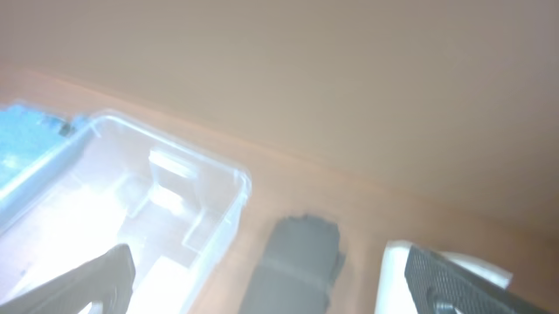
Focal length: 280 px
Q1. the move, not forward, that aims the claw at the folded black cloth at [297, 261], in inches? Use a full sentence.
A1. In the wrist camera view, aligning the jaws with the folded black cloth at [297, 261] takes a move of 1.1 inches right and 9.6 inches down.

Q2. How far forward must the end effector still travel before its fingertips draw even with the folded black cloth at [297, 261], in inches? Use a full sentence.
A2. The axial distance from the jaws to the folded black cloth at [297, 261] is 9.6 inches.

